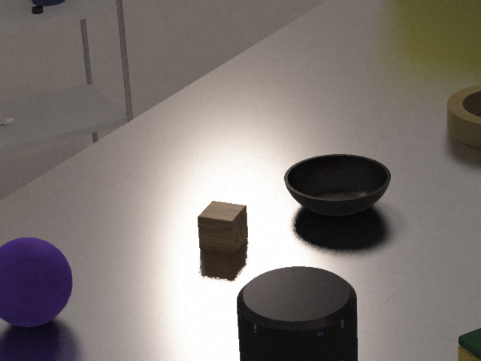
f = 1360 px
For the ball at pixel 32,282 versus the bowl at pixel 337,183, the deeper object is the bowl.
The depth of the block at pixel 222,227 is 1099 mm.
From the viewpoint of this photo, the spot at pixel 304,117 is 1353 mm away.
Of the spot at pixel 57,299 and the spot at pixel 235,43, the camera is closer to the spot at pixel 57,299.
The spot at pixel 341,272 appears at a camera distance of 1073 mm.
